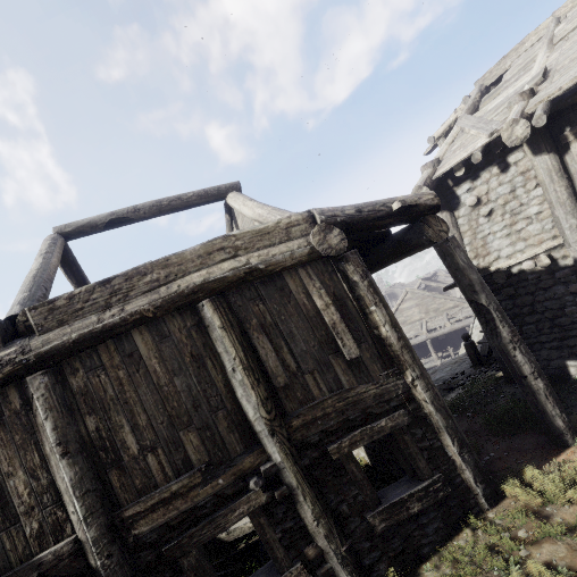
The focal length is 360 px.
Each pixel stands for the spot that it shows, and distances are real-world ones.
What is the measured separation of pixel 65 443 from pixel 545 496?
22.3 feet

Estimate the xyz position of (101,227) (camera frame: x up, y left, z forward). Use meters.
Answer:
(1.59, 4.97, 9.80)

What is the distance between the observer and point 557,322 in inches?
340

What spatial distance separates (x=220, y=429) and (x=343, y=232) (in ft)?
12.6

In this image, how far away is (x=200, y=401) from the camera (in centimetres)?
498

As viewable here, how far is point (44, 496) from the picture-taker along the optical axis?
427 cm

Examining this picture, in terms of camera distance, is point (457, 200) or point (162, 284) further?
point (457, 200)

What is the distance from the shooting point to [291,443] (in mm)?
5060

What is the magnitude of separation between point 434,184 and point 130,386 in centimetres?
885

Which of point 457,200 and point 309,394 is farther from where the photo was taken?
point 457,200

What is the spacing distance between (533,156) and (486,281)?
312 centimetres

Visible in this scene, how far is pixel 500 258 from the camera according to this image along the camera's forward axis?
9.37m

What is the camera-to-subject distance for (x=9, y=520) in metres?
4.14

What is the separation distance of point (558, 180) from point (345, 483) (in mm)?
7692

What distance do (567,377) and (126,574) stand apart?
9890 mm

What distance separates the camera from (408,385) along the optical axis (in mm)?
5685

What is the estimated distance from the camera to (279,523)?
479 cm

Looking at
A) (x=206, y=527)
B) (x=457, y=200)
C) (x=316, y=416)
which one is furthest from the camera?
(x=457, y=200)

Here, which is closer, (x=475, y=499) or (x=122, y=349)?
(x=122, y=349)

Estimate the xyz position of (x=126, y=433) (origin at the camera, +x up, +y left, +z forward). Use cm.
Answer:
(-190, 212, 464)

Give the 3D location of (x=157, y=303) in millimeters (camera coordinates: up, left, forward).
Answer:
(-227, 1840, 5094)

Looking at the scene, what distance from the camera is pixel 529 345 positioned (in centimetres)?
923

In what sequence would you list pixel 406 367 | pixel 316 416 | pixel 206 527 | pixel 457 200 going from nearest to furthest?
pixel 206 527
pixel 316 416
pixel 406 367
pixel 457 200
